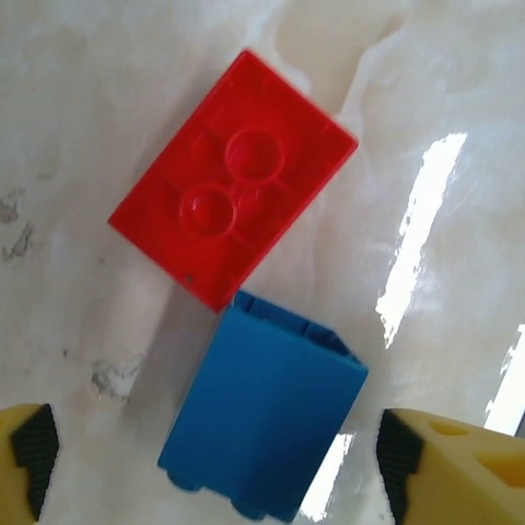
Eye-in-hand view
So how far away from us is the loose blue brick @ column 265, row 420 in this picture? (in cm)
about 8.8cm
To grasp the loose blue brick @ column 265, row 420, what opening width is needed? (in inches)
about 1.2in
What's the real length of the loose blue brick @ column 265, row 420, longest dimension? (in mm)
about 46mm
